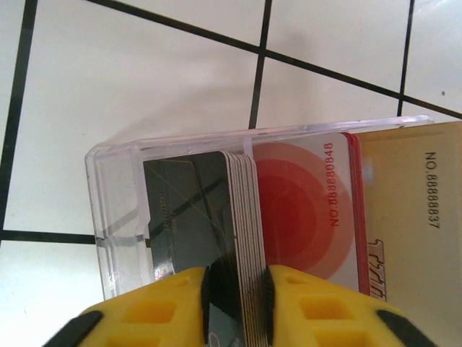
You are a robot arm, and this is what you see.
Question: Robot, how far forward along the gripper's pointing direction is the card at 413,181 from your fingertips?
Answer: 0.7 inches.

Question: Where is the card at 413,181 left-right relative to the gripper fingers, and how far?
Answer: Right: 2.4 inches.

Question: How far vertically does the card at 413,181 sit from the gripper's forward line, in the gripper's own frame?
Answer: Up: 1.1 inches.

